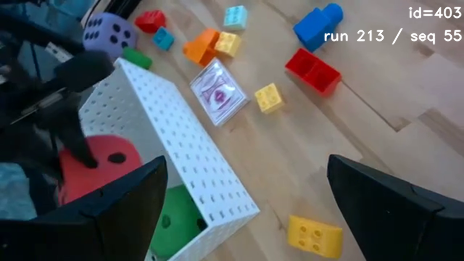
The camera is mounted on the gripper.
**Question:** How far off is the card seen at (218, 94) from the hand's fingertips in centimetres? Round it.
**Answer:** 28

